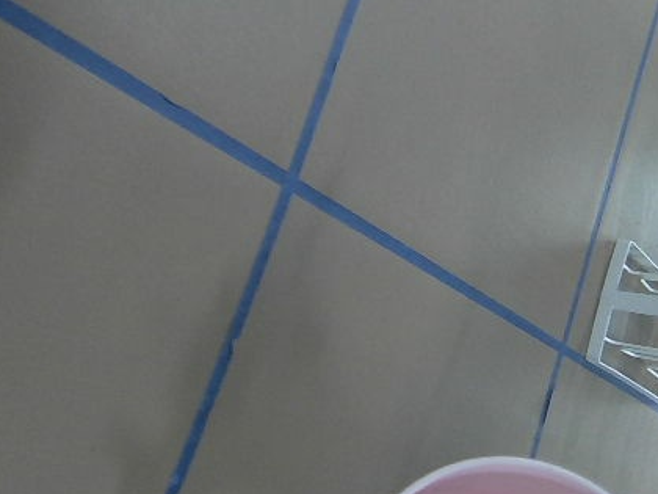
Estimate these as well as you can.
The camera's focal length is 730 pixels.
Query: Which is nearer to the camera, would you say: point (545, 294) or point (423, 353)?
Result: point (423, 353)
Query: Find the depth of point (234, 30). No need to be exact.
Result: 0.40 m
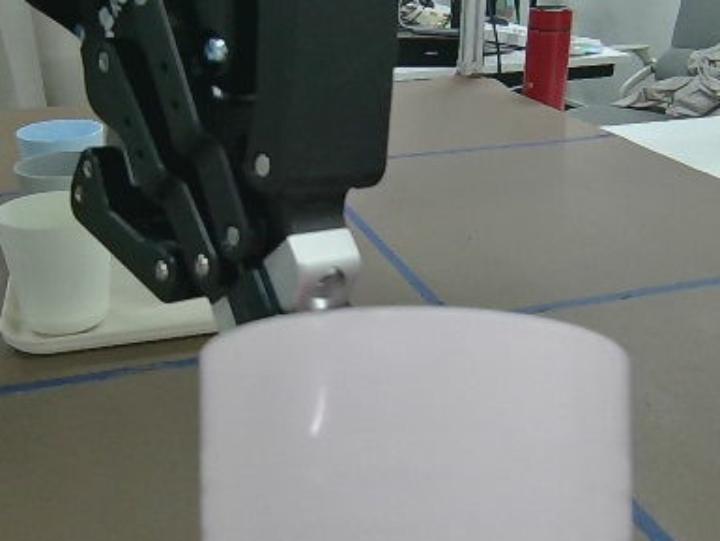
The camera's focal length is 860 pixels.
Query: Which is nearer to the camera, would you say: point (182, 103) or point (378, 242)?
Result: point (182, 103)
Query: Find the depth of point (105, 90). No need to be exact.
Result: 0.23 m
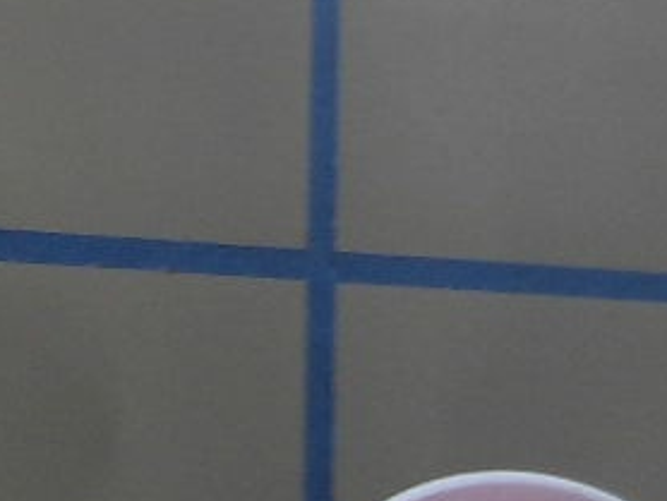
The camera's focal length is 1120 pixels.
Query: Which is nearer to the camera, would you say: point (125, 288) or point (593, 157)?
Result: point (125, 288)
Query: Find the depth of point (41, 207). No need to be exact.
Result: 0.33 m
